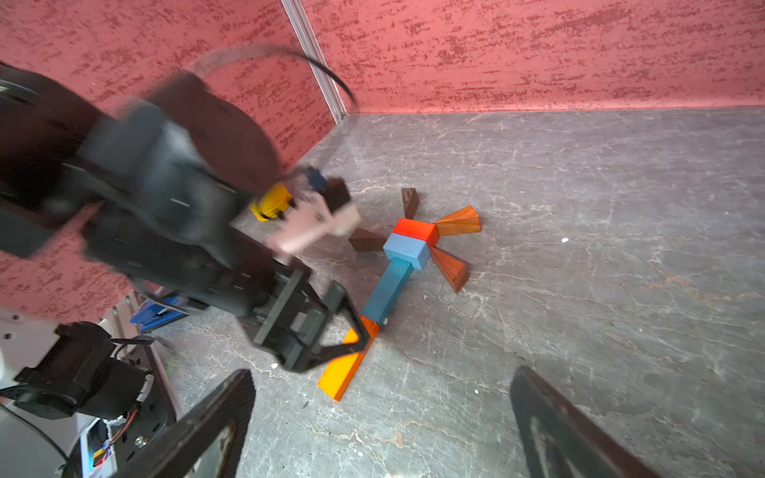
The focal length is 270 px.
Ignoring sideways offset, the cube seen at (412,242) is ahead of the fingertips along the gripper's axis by 269 millimeters.
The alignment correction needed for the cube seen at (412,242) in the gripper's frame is 46 millimeters right and 90 millimeters down.
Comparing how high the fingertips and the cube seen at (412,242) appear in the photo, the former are lower.
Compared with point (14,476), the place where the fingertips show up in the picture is higher.
